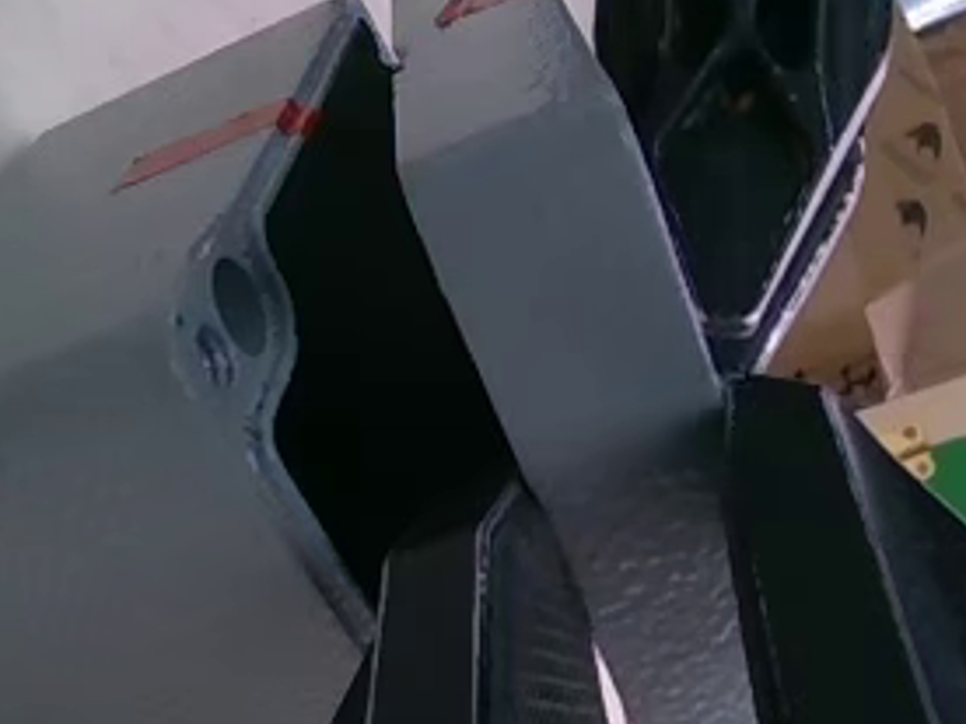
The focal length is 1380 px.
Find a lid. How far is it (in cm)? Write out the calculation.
Pixel: (565, 323)
Opposite edges: (514, 454), (716, 374)
Size in pixels = √((716 - 514)² + (454 - 374)²) = 217 px
Actual size ≈ 1.5 cm
Distance = focal length × actual size / size in pixels = 1380 × 1.5 / 217 = 9.5 cm
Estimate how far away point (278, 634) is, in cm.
10.2
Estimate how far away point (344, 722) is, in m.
0.075
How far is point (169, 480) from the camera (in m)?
0.094
